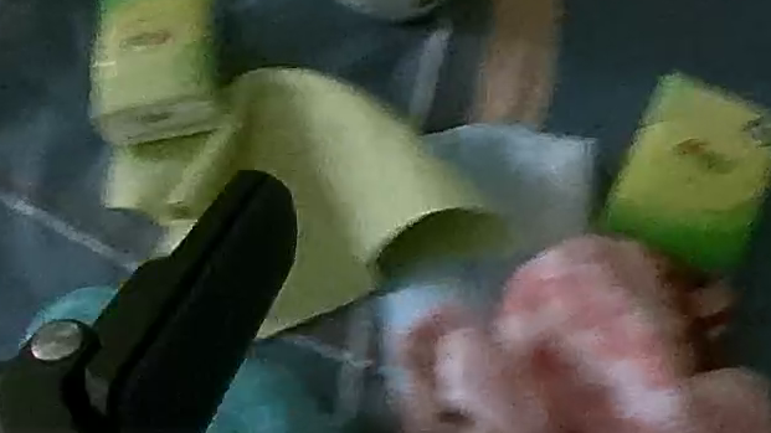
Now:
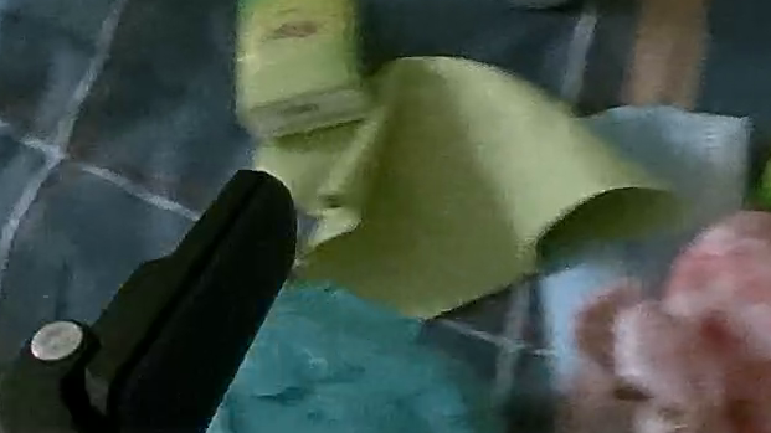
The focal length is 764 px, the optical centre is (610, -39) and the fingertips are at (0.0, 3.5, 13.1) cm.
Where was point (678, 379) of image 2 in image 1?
[503, 404]
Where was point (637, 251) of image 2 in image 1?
[474, 272]
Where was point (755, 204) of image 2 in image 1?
[597, 227]
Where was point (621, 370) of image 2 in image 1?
[446, 392]
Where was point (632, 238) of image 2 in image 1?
[470, 259]
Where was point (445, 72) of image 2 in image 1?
[294, 84]
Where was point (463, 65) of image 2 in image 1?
[312, 77]
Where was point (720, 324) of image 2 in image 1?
[551, 349]
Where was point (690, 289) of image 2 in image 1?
[523, 313]
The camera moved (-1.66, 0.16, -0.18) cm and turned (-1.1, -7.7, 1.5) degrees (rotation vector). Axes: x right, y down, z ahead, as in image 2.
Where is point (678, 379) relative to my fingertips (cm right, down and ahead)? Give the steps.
Match in image 1: (503, 404)
Lens distortion: too large to triangulate
Depth ≈ 15.1 cm
Right of the camera ≈ 1.5 cm
Down from the camera ≈ 9.3 cm
From the fingertips = (right, down, depth) - fingertips = (1.5, 9.3, 15.1) - (0.0, 3.5, 13.1) = (1.5, 5.8, 2.0) cm
Would the fingertips close on that exact spot? no
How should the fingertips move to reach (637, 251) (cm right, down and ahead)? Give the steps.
Match in image 1: (474, 272)
Lens distortion: too large to triangulate
Depth ≈ 21.5 cm
Right of the camera ≈ 0.8 cm
Down from the camera ≈ 8.6 cm
From the fingertips = (right, down, depth) - fingertips = (0.8, 8.6, 21.5) - (0.0, 3.5, 13.1) = (0.8, 5.1, 8.4) cm
Would the fingertips close on that exact spot? no
